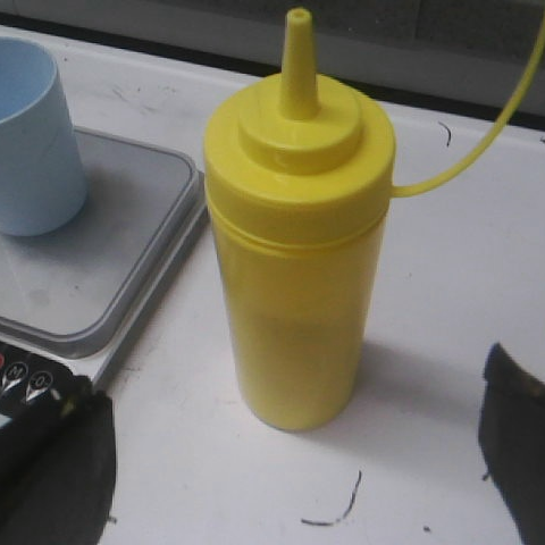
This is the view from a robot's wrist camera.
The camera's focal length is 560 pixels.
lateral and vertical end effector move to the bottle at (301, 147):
right by 0 cm / up by 5 cm
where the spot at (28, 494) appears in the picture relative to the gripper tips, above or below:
below
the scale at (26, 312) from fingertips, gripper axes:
left by 14 cm / down by 6 cm / forward by 17 cm
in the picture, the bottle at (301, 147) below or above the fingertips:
above
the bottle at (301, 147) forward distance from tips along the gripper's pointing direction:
6 cm
